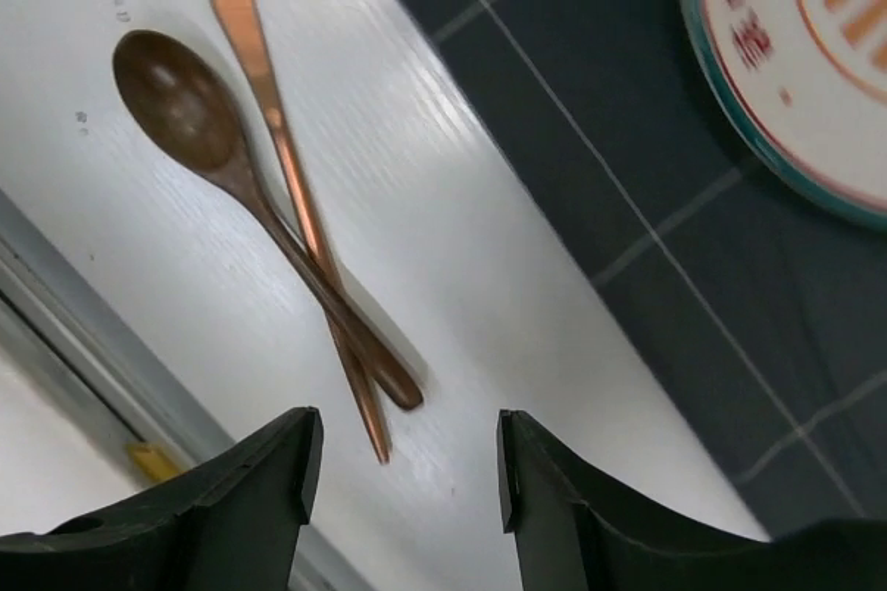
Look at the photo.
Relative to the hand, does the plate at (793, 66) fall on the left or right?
right
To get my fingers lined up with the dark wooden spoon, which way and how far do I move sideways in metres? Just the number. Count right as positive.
-0.082
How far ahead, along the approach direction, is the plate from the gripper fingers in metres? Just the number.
0.104
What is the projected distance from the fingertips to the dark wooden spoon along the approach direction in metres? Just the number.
0.108
